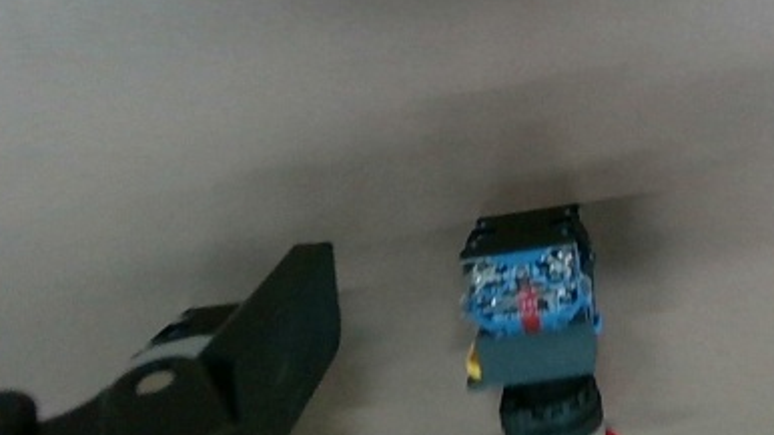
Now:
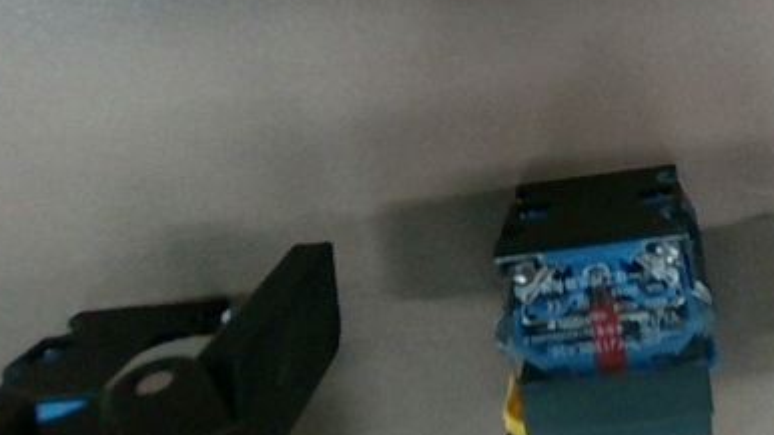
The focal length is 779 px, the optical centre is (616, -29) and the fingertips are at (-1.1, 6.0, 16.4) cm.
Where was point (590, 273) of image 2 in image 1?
[517, 269]
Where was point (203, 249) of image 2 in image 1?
[268, 258]
